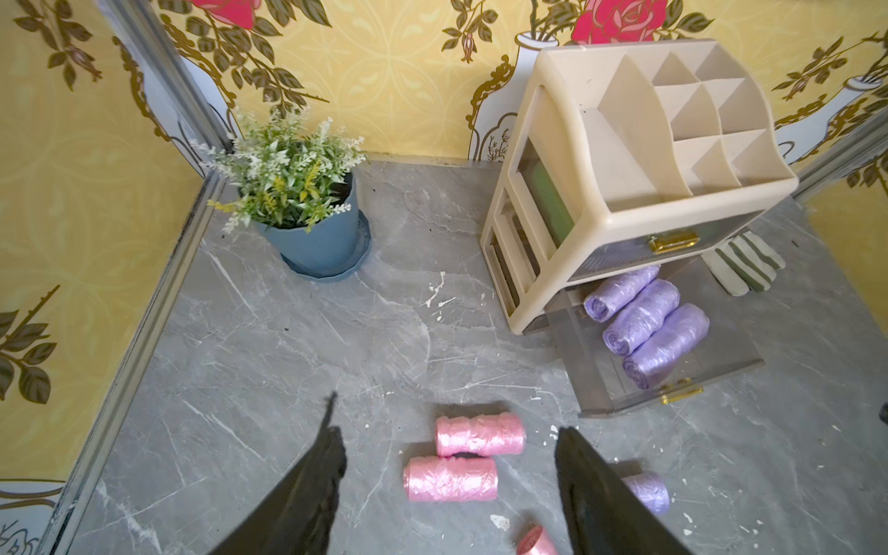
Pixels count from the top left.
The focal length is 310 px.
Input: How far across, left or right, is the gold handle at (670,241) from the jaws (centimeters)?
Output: right: 20.1 cm
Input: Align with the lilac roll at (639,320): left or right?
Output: right
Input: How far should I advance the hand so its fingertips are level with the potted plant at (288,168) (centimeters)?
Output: approximately 27.1 cm
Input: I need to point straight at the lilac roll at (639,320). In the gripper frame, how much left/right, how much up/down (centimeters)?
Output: right: 21.0 cm; down: 11.1 cm
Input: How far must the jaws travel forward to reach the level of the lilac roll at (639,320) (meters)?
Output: approximately 0.214 m
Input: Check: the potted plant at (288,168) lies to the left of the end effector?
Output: yes
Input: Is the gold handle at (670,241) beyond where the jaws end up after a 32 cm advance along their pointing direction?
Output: no
